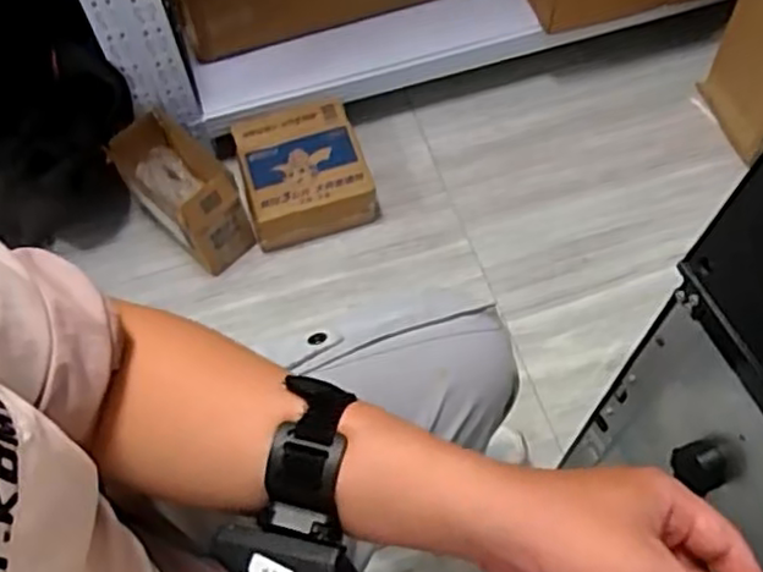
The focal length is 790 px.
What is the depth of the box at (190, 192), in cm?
126.6
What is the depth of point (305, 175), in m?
1.271
